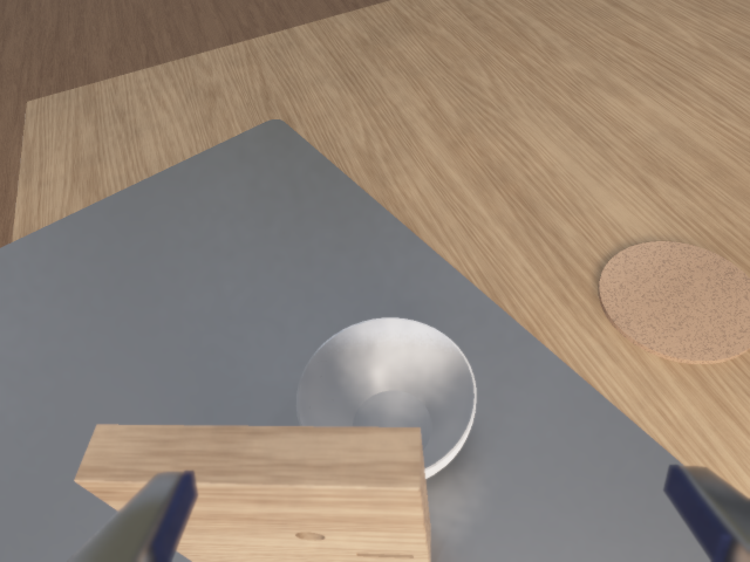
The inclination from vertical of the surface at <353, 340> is 10°.
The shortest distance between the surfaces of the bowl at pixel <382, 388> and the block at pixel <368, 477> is 0.7 centimetres.
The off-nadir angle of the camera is 40°.
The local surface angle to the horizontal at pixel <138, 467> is 0°.
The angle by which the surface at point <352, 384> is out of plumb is 44°.
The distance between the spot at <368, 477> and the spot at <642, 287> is 26.4 centimetres.
